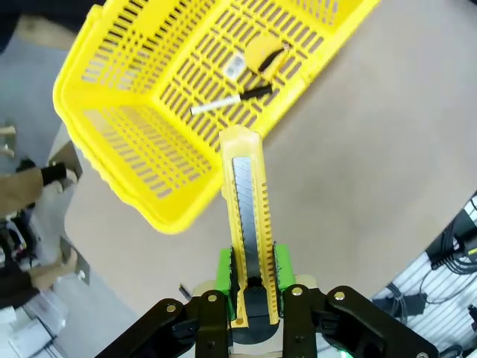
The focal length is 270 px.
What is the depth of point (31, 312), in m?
2.350
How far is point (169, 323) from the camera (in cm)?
9.2
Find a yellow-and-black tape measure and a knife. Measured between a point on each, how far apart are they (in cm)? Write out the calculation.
Yellow-and-black tape measure: pixel (267, 56), depth ≈ 36.1 cm
Knife: pixel (246, 202), depth ≈ 13.3 cm
Difference in the image plane ≈ 19.5 cm
Depth difference = 36.1 - 13.3 = 22.8 cm
Total distance = sqrt(difference in the image plane^2 + depth difference^2) = sqrt(19.5^2 + 22.8^2) = 30.0 cm
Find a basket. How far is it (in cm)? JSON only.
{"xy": [127, 142], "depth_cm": 33.4}
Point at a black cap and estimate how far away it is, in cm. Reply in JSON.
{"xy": [258, 92], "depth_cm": 38.7}
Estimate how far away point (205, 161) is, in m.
0.421
